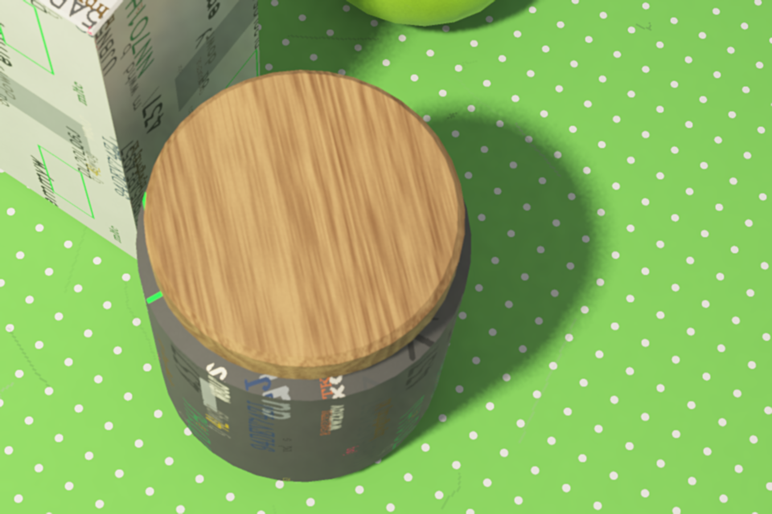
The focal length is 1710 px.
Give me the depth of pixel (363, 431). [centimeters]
47.7 cm

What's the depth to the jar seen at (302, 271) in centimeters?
42.6 cm

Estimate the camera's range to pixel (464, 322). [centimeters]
54.6 cm

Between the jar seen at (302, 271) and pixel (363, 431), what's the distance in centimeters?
6.9 cm

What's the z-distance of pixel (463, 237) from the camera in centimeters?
43.4 cm

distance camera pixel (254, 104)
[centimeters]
44.2 cm

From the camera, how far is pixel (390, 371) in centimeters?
43.8 cm

